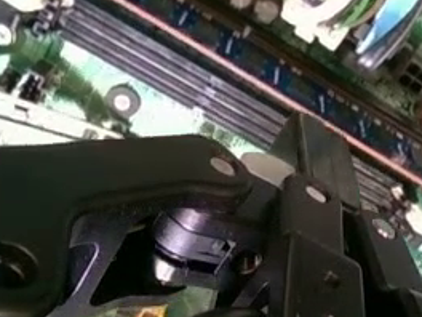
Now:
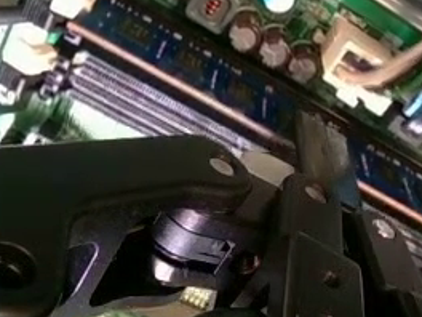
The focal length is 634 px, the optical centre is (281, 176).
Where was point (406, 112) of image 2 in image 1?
[358, 50]
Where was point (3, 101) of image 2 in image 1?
[1, 42]
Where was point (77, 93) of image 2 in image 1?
[66, 33]
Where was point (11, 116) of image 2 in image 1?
[8, 56]
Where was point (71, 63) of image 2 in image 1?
[60, 4]
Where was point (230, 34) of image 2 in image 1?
out of view
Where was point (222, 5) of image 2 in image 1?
out of view
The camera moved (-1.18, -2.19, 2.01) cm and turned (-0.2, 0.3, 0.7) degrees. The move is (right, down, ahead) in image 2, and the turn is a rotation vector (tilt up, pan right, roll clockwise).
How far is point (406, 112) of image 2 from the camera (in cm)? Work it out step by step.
Same point in image 1: (358, 50)
Lens distortion: small
Corrected for the turn = (358, 50) rotated by (0.2, -0.3, -0.7) degrees = (353, 47)
Parallax in y = 47 - 112 = -65 px
Pixels from centre = 47 - 176 = -129 px
Depth = (focal length * move down - pixels from centre * move ahead) / parallax = (634 * (-2.19) - (-129) * 2.01) / (-65) = (-1388.46 - (-259.29)) / (-65) = -1129.17 / (-65) = 17.4 cm
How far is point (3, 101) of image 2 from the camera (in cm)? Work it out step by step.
Same point in image 1: (1, 42)
Lens distortion: small
Corrected for the turn = (1, 42) rotated by (0.2, -0.3, -0.7) degrees = (-5, 43)
Parallax in y = 43 - 101 = -58 px
Pixels from centre = 43 - 176 = -133 px
Depth = (focal length * move down - pixels from centre * move ahead) / parallax = (634 * (-2.19) - (-133) * 2.01) / (-58) = (-1388.46 - (-267.33)) / (-58) = -1121.13 / (-58) = 19.3 cm
